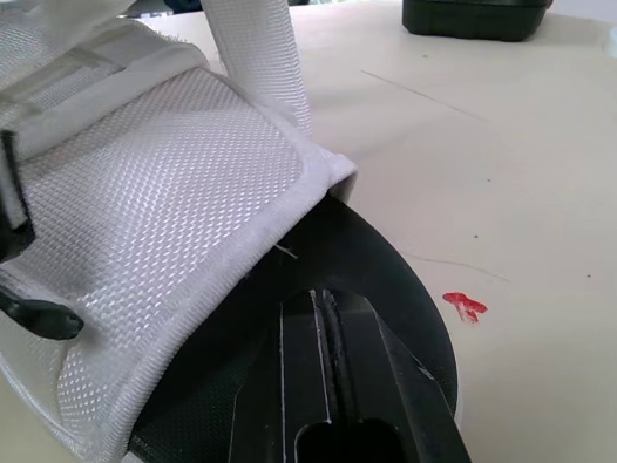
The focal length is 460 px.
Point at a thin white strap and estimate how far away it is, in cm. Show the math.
Pixel: (250, 20)
Edge pixels: (225, 68), (297, 54)
Size in the image = √((297 − 225)² + (68 − 54)²) = 73 px
Actual size ≈ 2.3 cm
Distance from the camera = focal length × actual size ÷ size in the image = 460 × 2.3 ÷ 73 = 14.5 cm
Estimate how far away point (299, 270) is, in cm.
11.4
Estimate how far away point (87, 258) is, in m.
0.095
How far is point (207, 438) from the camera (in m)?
0.082
